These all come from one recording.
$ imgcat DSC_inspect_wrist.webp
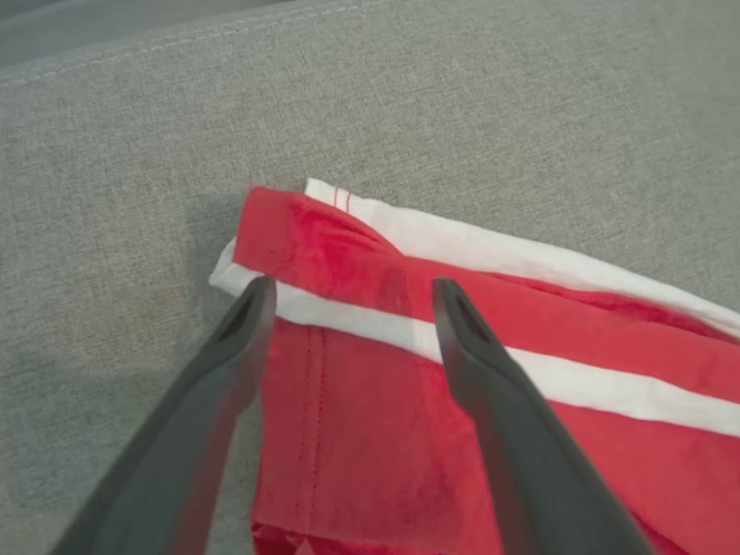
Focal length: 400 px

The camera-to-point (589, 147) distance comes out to 7 inches.
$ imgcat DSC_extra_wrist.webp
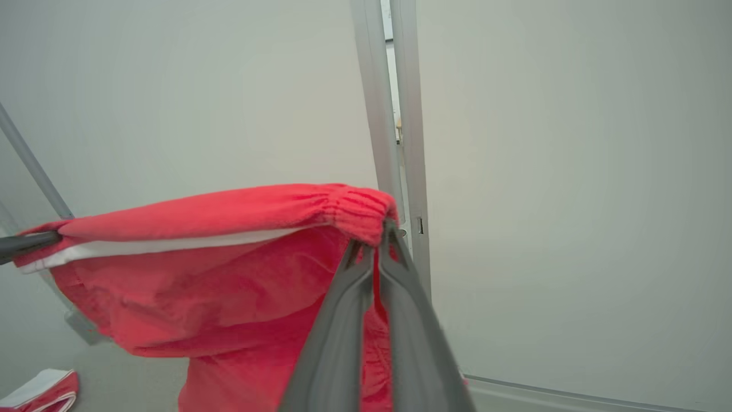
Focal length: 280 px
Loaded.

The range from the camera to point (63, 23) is 18 inches.
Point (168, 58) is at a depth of 17 inches.
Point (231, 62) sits 16 inches from the camera.
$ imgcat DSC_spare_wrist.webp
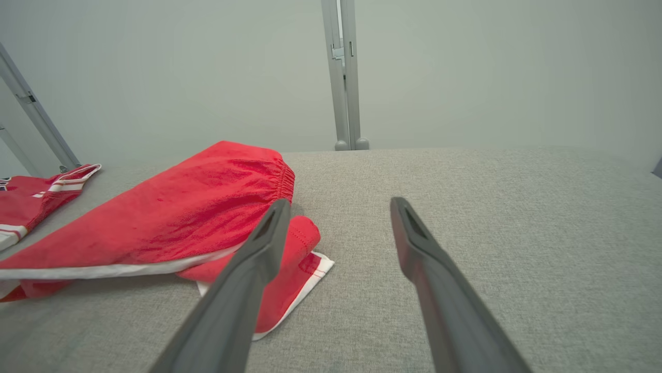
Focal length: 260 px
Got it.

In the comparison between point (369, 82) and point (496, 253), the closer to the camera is point (496, 253).
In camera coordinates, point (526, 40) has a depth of 21 inches.
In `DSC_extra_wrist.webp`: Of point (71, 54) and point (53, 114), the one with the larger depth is point (53, 114).
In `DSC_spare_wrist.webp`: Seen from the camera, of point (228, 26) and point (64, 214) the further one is point (228, 26).
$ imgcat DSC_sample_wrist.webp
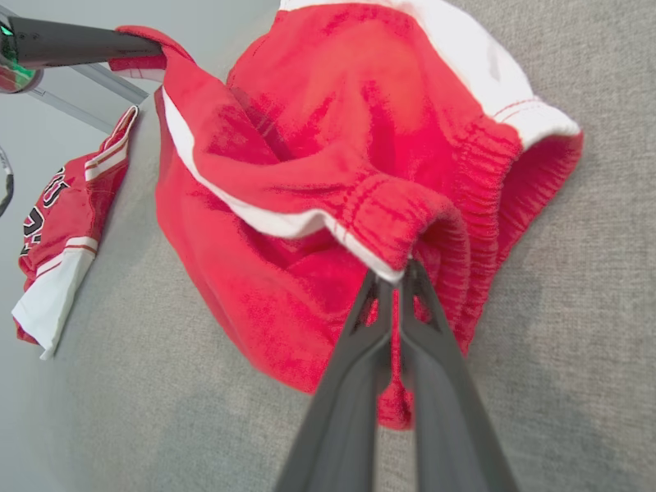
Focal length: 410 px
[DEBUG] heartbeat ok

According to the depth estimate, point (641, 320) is 4 inches from the camera.
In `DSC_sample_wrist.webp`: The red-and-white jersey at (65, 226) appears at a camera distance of 20 inches.
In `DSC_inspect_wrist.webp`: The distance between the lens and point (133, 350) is 5 inches.
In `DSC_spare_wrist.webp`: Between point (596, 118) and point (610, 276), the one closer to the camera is point (610, 276).
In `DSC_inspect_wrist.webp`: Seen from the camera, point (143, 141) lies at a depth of 5 inches.
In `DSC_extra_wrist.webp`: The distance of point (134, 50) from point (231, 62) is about 8 inches.
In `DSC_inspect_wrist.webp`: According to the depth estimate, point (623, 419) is 6 inches from the camera.
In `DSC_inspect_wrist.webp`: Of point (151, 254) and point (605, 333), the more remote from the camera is point (605, 333).
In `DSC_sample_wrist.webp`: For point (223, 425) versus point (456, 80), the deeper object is point (223, 425).
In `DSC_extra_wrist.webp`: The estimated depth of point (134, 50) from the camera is 17 inches.
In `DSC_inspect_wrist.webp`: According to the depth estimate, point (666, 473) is 6 inches from the camera.
